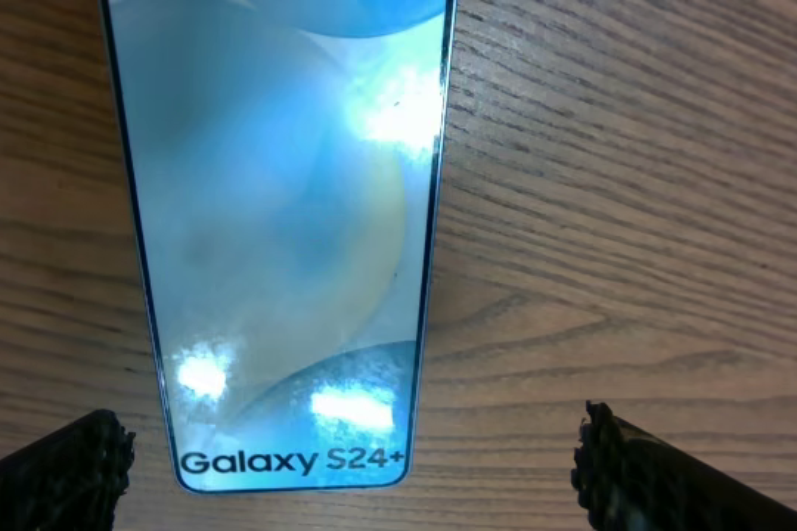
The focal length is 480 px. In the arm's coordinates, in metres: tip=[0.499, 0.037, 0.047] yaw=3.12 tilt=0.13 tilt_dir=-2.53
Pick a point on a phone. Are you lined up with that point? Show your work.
Phone: at (279, 93)
Spot straight below the gripper: (340, 336)
Gap right in the image ≈ -0.013 m
Gap up in the image ≈ 0.063 m
Image right, in the arm's axes = (cos(yaw), sin(yaw)) = (cos(3.12), sin(3.12)) = (-1.000, 0.022)
Image up, in the arm's axes = (-sin(yaw), cos(yaw)) = (-0.022, -1.000)
Move = gap right × image right + gap up × image up = -0.013 × (-1.000, 0.022) + 0.063 × (-0.022, -1.000) = (0.012, -0.063) m
Target = tip + move = (0.499, 0.037) + (0.012, -0.063) = (0.511, -0.026) m
Distance to move = √(0.012² + (-0.063)²) = 0.064 m
Lined up (within 0.02 m)? 0.064 ≥ 0.02, so no
